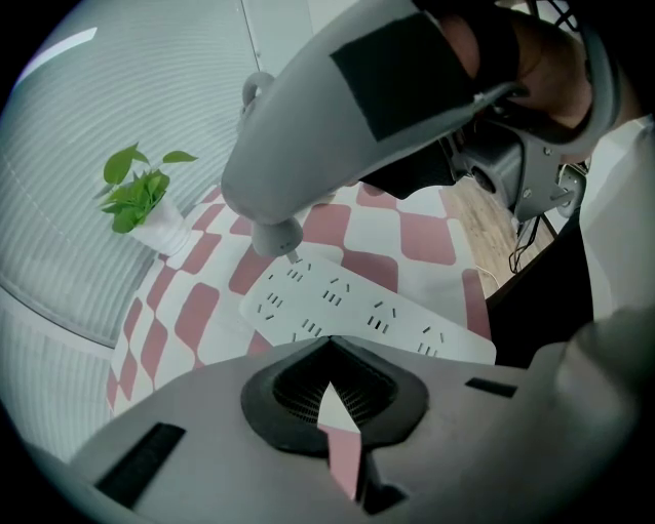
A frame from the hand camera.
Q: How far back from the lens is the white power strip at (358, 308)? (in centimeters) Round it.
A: About 12 cm.
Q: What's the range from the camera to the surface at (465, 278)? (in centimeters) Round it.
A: The depth is 15 cm.
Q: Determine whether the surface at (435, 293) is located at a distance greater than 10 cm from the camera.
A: yes
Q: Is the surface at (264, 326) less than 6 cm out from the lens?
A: no
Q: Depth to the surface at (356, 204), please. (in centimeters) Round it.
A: Close to 23 cm.
